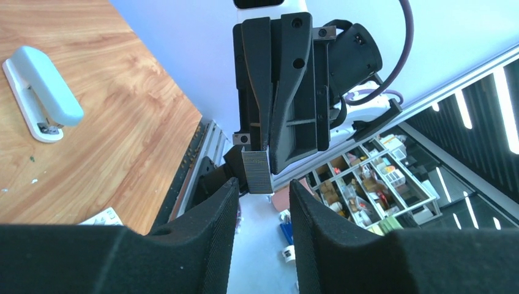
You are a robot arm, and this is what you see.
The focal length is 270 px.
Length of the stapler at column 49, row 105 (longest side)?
9.2cm
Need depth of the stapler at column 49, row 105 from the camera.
27.1cm
